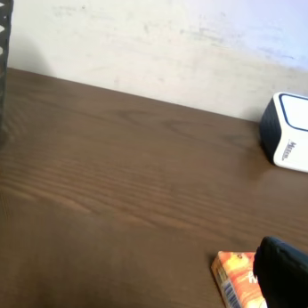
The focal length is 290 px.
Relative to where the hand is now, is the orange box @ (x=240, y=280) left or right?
Pretty sure it's right.
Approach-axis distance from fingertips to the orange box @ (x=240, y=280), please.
It's 10.2 cm.
